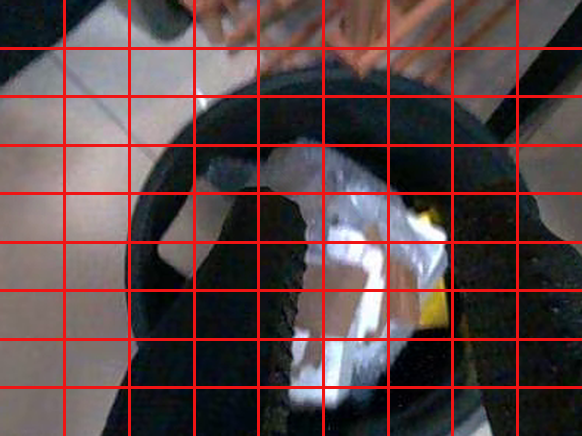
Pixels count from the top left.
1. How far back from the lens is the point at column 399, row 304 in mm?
around 437mm
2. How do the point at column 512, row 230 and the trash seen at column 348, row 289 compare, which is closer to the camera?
the point at column 512, row 230
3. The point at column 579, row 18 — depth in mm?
around 279mm
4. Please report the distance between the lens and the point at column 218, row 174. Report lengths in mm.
around 434mm
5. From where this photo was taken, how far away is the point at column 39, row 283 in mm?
around 617mm
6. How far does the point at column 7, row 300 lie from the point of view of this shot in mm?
around 615mm
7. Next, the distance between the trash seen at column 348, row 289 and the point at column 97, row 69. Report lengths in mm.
around 404mm
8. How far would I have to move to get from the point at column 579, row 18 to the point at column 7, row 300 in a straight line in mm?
around 567mm
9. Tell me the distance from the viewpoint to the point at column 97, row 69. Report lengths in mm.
around 658mm
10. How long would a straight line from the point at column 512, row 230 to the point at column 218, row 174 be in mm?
around 360mm
